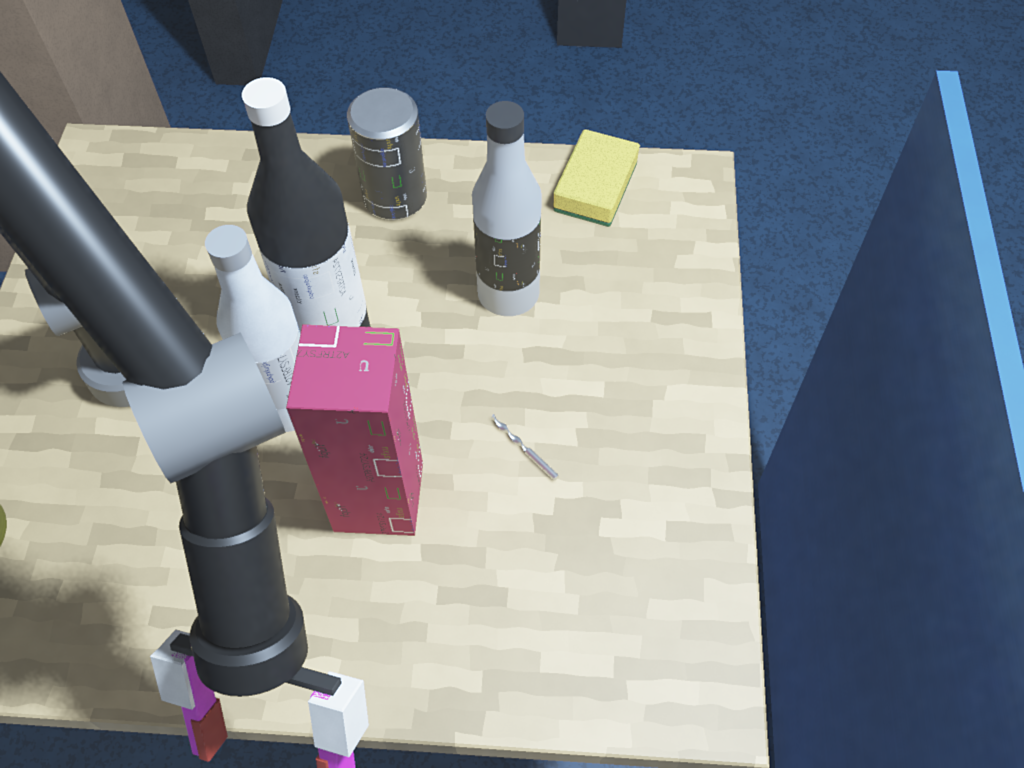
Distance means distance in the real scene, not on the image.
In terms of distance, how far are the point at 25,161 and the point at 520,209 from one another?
455 mm

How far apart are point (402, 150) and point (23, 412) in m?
0.421

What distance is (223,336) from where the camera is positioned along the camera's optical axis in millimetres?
823

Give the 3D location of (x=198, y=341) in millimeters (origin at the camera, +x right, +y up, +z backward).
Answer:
(-160, 22, -535)

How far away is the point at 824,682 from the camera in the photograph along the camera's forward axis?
51.23 inches

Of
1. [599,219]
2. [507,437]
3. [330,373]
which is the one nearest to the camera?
[330,373]

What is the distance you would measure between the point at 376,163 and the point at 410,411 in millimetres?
291

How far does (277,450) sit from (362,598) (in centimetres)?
16.1

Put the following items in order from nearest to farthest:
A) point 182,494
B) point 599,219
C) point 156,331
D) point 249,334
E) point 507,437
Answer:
point 156,331
point 182,494
point 249,334
point 507,437
point 599,219

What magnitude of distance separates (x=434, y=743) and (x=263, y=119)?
47.7 cm

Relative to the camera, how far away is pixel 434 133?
7.312 feet

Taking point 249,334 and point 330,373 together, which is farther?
point 249,334

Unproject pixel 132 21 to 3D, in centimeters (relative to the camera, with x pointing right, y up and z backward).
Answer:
(-88.0, 84.0, -242.5)

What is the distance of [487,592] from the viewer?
2.808ft

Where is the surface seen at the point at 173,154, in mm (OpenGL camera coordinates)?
(-361, 244, -1115)

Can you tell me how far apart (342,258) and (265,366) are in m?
0.109

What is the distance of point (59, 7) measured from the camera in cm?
158.1

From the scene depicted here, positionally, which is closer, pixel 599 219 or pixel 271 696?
pixel 271 696

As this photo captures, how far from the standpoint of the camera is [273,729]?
800 mm

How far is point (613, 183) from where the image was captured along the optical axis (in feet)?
3.437

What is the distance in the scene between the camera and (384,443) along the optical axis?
0.742 meters

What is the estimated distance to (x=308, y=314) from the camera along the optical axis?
89.8 centimetres

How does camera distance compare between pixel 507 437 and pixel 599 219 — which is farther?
pixel 599 219
